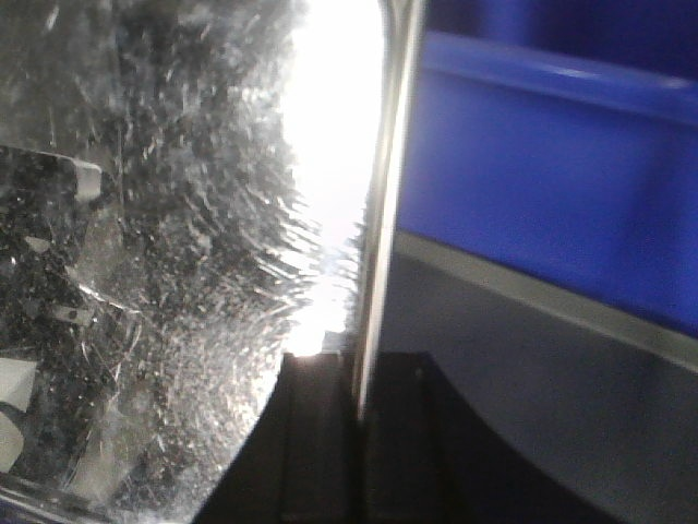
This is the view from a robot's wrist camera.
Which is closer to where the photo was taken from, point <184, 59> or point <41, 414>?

point <184, 59>

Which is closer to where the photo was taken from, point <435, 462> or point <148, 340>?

point <435, 462>

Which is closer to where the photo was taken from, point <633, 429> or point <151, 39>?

point <151, 39>

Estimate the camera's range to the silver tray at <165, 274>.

142 millimetres

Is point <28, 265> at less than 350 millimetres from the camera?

yes

